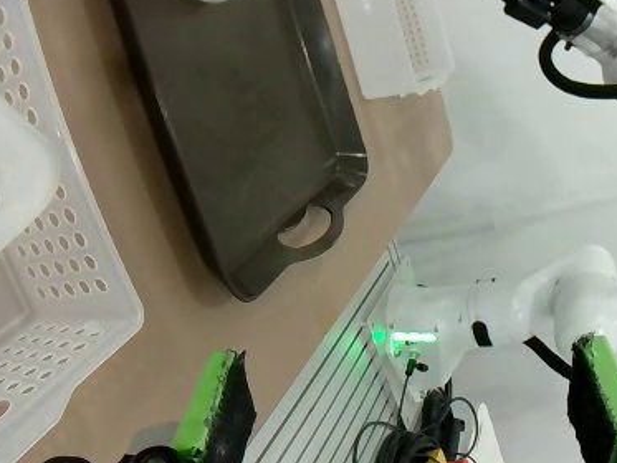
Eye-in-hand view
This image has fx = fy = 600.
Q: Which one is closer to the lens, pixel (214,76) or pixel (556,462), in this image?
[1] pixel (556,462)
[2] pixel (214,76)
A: 2
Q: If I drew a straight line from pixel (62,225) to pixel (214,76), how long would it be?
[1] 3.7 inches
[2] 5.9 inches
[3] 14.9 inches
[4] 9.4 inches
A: 4
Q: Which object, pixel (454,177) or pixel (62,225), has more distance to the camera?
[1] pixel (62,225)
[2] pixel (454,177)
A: 2
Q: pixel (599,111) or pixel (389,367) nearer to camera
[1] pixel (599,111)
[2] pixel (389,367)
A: 2
